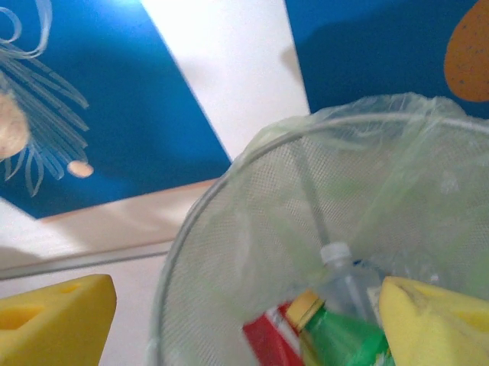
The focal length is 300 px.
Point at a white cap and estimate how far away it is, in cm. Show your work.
Location: (335, 251)
Opposite edges: (320, 255), (348, 247)
Span in pixels = sqrt((348 - 320)^2 + (255 - 247)^2) = 29 px
True span ≈ 3.1 cm
Depth = focal length * true span / span in pixels = 300 * 3.1 / 29 = 32.1 cm
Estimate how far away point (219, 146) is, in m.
0.41
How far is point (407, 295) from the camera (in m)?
0.08
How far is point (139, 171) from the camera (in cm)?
45.7
